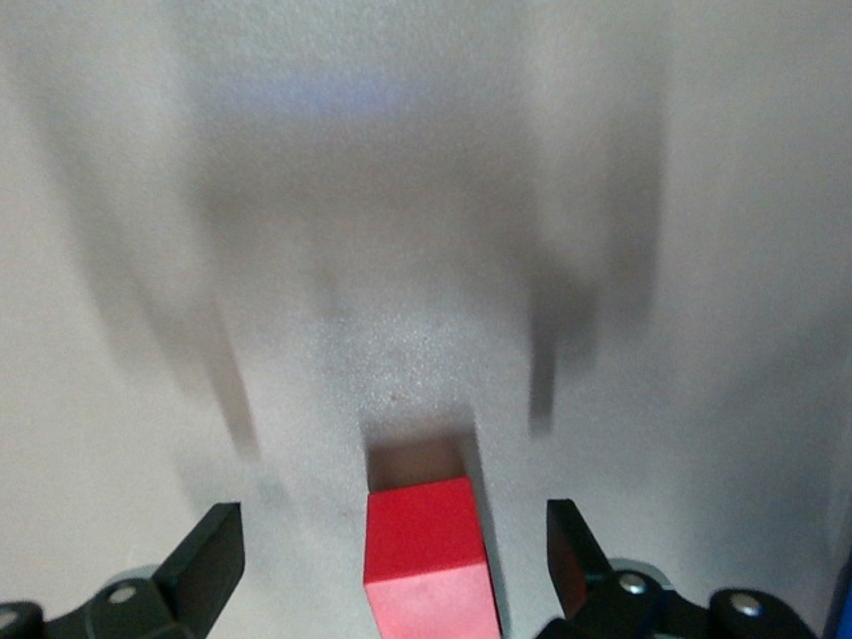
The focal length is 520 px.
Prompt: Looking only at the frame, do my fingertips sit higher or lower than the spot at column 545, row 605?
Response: higher

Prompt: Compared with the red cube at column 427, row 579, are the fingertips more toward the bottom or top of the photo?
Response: top

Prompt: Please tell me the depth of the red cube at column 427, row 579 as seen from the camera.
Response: 141 millimeters

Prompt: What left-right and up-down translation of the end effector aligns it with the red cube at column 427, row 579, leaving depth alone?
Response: right: 10 millimeters; down: 9 millimeters

